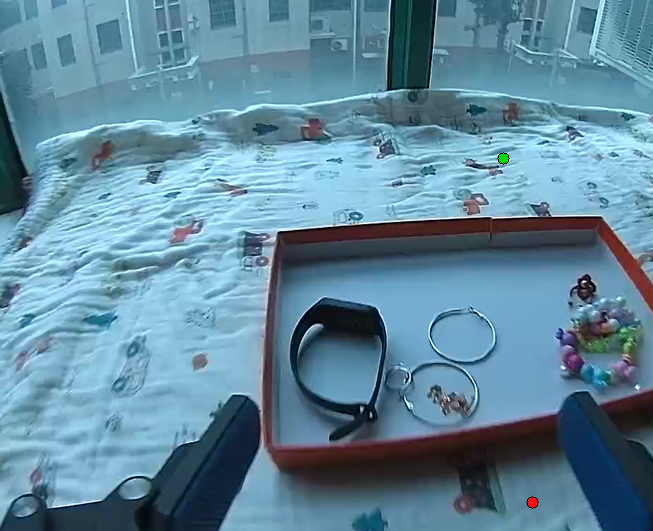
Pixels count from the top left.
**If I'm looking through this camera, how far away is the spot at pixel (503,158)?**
0.483 meters

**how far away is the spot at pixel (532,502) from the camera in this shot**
0.200 meters

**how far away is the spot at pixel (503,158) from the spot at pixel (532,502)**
0.402 meters

